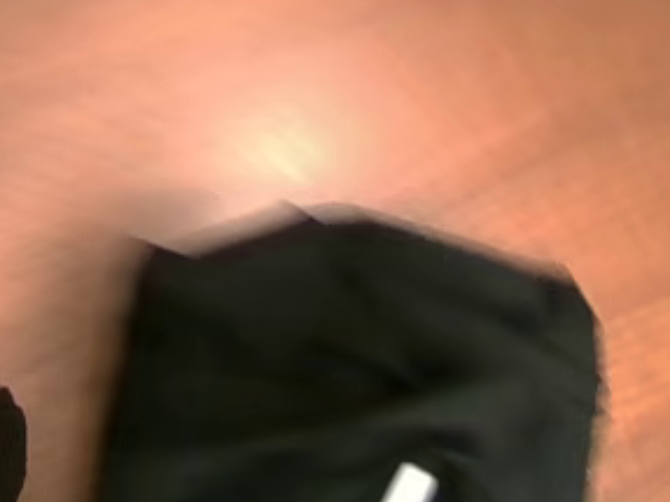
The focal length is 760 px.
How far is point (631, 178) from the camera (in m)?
0.445
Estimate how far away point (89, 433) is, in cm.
35.2
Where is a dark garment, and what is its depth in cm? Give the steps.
Pixel: (349, 349)
Opposite edges: (117, 399), (598, 399)
Span in the image = 598 − 117 = 481 px
Actual span ≈ 23.3 cm
Distance from the camera = focal length × actual span / span in the image = 760 × 23.3 / 481 = 36.8 cm
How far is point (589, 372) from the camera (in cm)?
39.0
